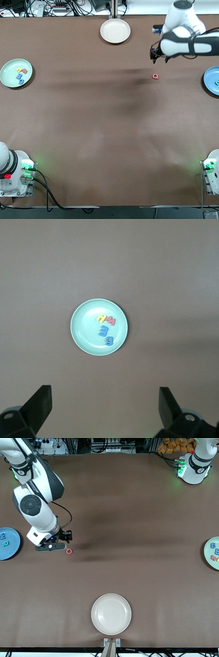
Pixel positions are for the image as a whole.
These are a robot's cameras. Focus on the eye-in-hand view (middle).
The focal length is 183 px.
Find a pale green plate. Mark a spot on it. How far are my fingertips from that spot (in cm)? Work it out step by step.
Where the fingertips would meet: pixel (106, 396), depth ≈ 16.4 cm
Pale green plate: pixel (78, 337), depth ≈ 64.9 cm
Forward = object depth - fingertip depth = 64.9 - 16.4 = 48.5 cm
Right of the fingertips ≈ -12.8 cm
Down from the fingertips ≈ -2.7 cm
Distance = √(forward² + right² + down²) = √(48.5² + (-12.8)² + (-2.7)²) = 50.2 cm
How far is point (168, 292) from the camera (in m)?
0.622
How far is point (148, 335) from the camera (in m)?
0.647
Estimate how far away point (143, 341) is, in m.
0.651
